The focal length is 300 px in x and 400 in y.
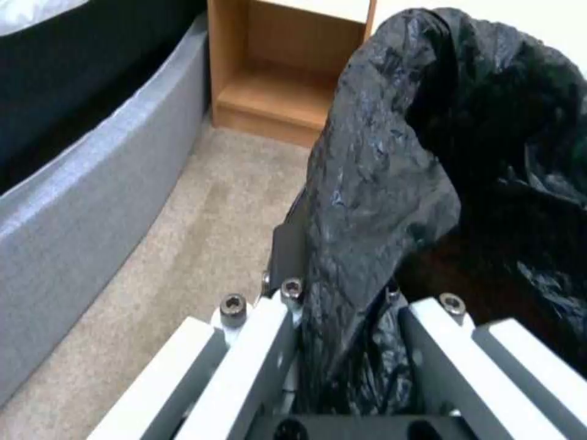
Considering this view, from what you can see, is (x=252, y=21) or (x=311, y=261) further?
(x=252, y=21)

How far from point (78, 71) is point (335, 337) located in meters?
0.53

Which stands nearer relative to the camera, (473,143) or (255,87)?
(473,143)

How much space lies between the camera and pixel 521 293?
20.4 centimetres

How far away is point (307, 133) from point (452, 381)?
799mm

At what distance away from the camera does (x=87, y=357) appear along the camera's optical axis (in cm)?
45.0

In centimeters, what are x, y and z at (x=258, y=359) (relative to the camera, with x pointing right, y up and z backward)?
(-0.9, -2.8, -7.9)

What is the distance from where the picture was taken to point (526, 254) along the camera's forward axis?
19.8 cm

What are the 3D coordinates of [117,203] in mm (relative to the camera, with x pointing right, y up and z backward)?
(-299, 20, -504)

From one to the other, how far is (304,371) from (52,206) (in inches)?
17.23

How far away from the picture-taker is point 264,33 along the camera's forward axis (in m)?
1.01

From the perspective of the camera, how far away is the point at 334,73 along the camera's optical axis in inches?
40.39

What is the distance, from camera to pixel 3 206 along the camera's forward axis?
0.36m

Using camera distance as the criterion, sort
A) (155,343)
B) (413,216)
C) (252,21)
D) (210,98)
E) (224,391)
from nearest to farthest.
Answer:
(224,391)
(413,216)
(155,343)
(210,98)
(252,21)

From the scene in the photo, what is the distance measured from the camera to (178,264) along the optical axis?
0.57m

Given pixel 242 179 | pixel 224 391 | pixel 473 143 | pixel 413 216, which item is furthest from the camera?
pixel 242 179

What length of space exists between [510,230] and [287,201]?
0.55m

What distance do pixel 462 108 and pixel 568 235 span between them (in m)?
0.09

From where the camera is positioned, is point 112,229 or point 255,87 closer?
point 112,229

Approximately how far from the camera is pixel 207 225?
2.113 feet

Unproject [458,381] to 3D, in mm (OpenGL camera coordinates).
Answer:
(40, -30, -72)

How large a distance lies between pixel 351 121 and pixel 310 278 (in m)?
0.05

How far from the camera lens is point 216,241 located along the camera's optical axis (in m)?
0.62
